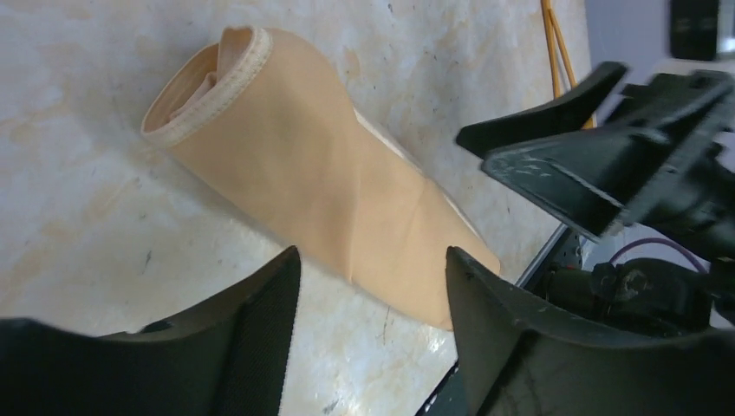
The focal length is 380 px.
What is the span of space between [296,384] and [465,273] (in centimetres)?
16.7

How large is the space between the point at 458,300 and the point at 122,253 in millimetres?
147

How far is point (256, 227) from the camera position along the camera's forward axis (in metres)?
0.208

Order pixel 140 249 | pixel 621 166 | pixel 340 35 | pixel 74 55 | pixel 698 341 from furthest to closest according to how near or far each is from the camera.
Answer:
pixel 340 35 > pixel 621 166 > pixel 140 249 > pixel 74 55 > pixel 698 341

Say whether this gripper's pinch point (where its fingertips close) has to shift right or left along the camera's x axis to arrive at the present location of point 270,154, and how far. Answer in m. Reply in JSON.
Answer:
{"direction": "left", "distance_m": 0.043}

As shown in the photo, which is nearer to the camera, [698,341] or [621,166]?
[698,341]

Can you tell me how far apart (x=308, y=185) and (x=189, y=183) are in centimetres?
5.9

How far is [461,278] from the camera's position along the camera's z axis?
12.2 centimetres

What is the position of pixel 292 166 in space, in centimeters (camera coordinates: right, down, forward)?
(-3.6, -1.8, 16.6)

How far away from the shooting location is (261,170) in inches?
6.30

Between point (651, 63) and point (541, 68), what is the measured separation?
0.237 m

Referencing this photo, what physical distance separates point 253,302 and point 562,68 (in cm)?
49.6

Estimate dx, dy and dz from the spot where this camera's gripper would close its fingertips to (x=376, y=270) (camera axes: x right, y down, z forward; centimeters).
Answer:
(0.2, 2.1, 9.1)

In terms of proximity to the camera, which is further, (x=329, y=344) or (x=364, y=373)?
(x=364, y=373)

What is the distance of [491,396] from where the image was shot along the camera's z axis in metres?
0.092

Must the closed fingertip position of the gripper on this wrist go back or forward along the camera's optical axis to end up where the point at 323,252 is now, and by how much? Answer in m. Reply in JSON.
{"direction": "forward", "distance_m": 0.067}

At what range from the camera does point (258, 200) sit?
17.6 cm

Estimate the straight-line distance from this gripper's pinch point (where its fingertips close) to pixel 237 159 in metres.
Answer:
0.068

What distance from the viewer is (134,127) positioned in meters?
0.165

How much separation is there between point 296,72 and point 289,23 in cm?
8.3

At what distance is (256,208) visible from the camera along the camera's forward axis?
0.183 meters

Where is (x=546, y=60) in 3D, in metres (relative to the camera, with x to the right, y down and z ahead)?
(0.201, -0.172, 0.434)

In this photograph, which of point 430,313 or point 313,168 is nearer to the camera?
point 313,168

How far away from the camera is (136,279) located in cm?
17.1

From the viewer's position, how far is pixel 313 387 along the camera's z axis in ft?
0.796

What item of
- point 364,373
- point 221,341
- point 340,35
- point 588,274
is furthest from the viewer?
point 588,274

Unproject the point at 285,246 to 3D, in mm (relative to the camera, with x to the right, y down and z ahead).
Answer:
(-52, 23, 221)
